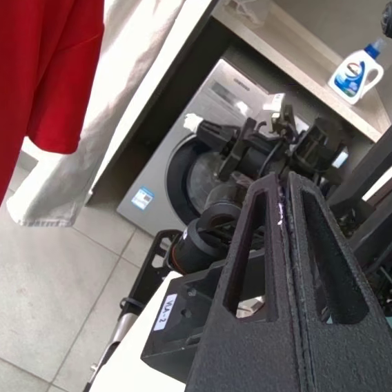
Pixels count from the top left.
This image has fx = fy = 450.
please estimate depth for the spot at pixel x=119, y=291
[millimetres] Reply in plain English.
Roughly 1674 millimetres.
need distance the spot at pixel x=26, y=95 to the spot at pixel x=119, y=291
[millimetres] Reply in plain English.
Straight line: 1245 millimetres.
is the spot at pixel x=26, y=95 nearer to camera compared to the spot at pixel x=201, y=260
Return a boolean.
true
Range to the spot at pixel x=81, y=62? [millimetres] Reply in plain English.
544 millimetres from the camera.
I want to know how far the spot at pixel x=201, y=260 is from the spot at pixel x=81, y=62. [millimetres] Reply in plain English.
It comes to 322 millimetres.
